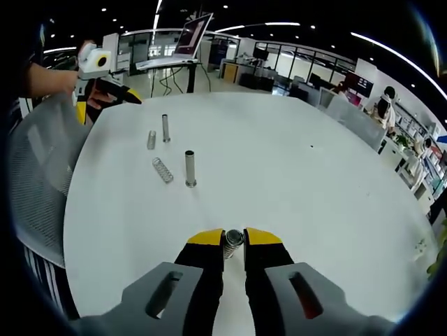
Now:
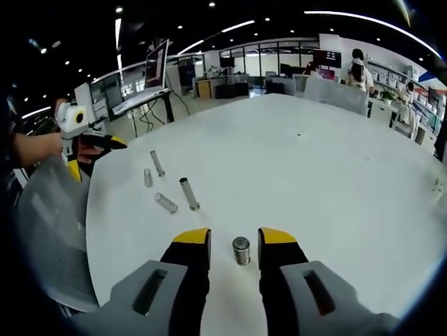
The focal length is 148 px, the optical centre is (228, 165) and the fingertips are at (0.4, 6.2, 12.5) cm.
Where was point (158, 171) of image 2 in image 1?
[164, 136]
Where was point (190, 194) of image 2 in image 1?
[191, 169]
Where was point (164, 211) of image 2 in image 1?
[159, 179]
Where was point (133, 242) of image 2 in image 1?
[118, 202]
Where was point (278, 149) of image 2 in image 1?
[289, 153]
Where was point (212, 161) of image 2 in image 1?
[222, 142]
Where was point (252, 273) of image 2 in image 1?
[237, 274]
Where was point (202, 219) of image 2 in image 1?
[196, 198]
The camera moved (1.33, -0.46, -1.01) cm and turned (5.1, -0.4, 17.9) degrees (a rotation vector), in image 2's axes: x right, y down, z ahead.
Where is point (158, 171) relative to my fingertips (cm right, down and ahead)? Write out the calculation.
In image 1: (164, 136)
Lens distortion: small
Without the rotation = (164, 136) rotated by (-5.1, 0.4, -17.9) degrees = (162, 170)
Parallax in x = 162 - 158 = 4 px, too small to triangulate
Depth by eye ≈ 29.3 cm
Right of the camera ≈ -15.0 cm
Down from the camera ≈ 1.3 cm
From the fingertips = (right, down, depth) - fingertips = (-15.0, 1.3, 29.3) - (0.4, 6.2, 12.5) = (-15.4, -4.9, 16.8) cm
Between the fingers? no
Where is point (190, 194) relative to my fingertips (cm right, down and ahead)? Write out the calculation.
In image 1: (191, 169)
Lens distortion: small
Without the rotation = (191, 169) rotated by (-5.1, 0.4, -17.9) degrees = (197, 193)
Parallax in x = 197 - 190 = 7 px, too small to triangulate
Depth by eye ≈ 20.2 cm
Right of the camera ≈ -5.4 cm
Down from the camera ≈ 4.1 cm
From the fingertips = (right, down, depth) - fingertips = (-5.4, 4.1, 20.2) - (0.4, 6.2, 12.5) = (-5.8, -2.1, 7.7) cm
Between the fingers? no
